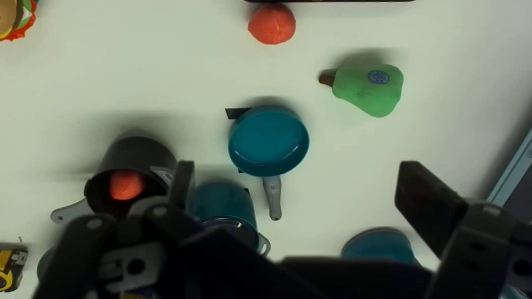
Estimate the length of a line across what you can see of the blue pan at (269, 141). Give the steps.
Real span ≈ 10.4 cm
Edges: (249, 174), (308, 134)
Span in the image = √((308 − 249)² + (174 − 134)²) = 71 px
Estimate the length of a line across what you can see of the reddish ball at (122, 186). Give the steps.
Real span ≈ 4.8 cm
Edges: (109, 186), (144, 186)
Span in the image = 144 − 109 = 35 px
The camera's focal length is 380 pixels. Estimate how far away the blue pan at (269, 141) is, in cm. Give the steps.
Distance = focal length × real span / span in the image = 380 × 10.4 / 71 = 55.7 cm
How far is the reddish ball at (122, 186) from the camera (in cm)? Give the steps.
Distance = focal length × real span / span in the image = 380 × 4.8 / 35 = 52.1 cm
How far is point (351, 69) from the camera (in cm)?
47.2
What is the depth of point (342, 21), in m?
0.458
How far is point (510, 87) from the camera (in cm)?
51.8
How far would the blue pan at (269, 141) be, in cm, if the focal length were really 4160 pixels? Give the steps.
Distance = focal length × real span / span in the image = 4160 × 10.4 / 71 = 609.4 cm
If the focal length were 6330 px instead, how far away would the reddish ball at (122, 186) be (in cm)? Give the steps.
Distance = focal length × real span / span in the image = 6330 × 4.8 / 35 = 868.1 cm
